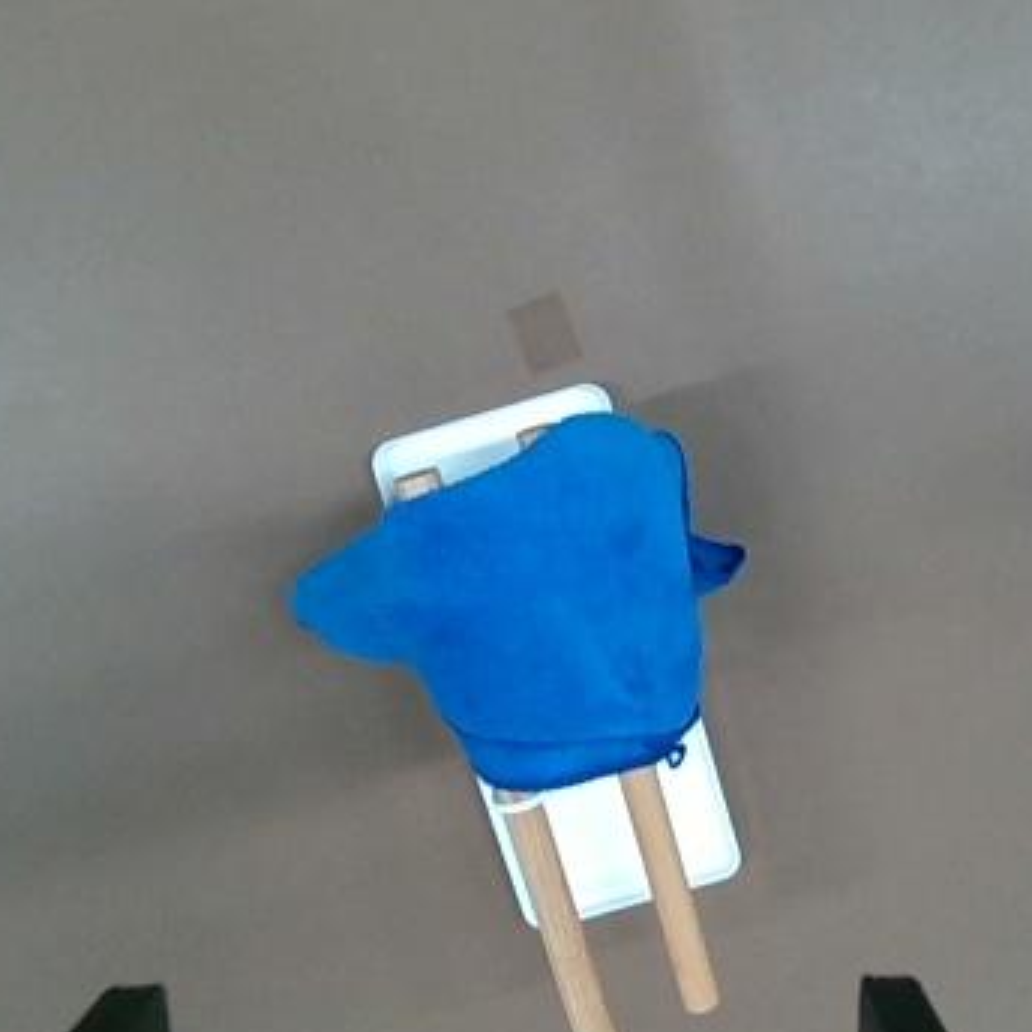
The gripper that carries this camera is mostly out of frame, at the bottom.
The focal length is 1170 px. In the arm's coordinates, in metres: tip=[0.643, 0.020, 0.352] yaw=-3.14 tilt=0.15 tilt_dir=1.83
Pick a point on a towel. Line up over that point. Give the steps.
Towel: at (535, 586)
Where the gripper would land: (535, 598)
Gap right in the picture ≈ 0.000 m
Gap up in the picture ≈ 0.003 m
Picture right, in the arm's axes = (cos(yaw), sin(yaw)) = (cos(-3.14), sin(-3.14)) = (-1.000, -0.002)
Picture up, in the arm's axes = (-sin(yaw), cos(yaw)) = (0.002, -1.000)
Move = gap right · picture right + gap up · picture up = 0.000 · (-1.000, -0.002) + 0.003 · (0.002, -1.000) = (0.000, -0.003) m
Goal = tip + move = (0.643, 0.020) + (0.000, -0.003) = (0.643, 0.017) m
Distance to move = √(0.000² + (-0.003)²) = 0.003 m
Lined up already (within 0.02 m)? 0.003 < 0.02, so yes
